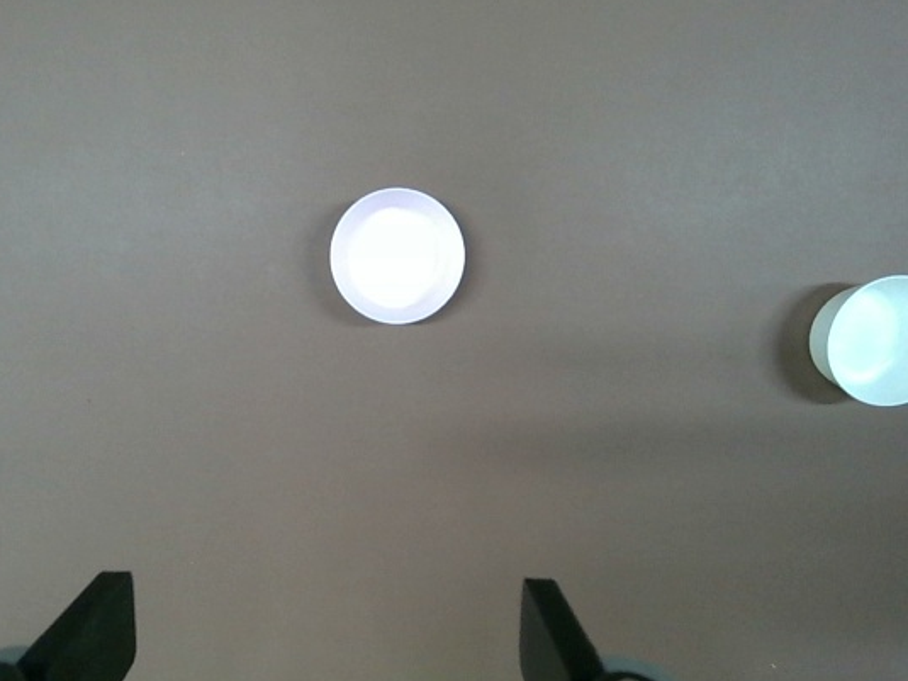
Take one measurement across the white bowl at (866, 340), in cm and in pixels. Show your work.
Real span ≈ 10.4 cm
Edge pixels: (857, 287), (857, 401)
Span in the image = 401 - 287 = 114 px
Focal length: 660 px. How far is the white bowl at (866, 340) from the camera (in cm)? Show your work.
Depth = focal length * real span / span in the image = 660 * 10.4 / 114 = 60.2 cm
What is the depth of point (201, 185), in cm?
62.6
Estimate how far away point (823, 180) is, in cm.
61.9
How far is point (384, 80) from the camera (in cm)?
61.2
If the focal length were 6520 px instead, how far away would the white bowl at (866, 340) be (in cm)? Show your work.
Depth = focal length * real span / span in the image = 6520 * 10.4 / 114 = 594.8 cm
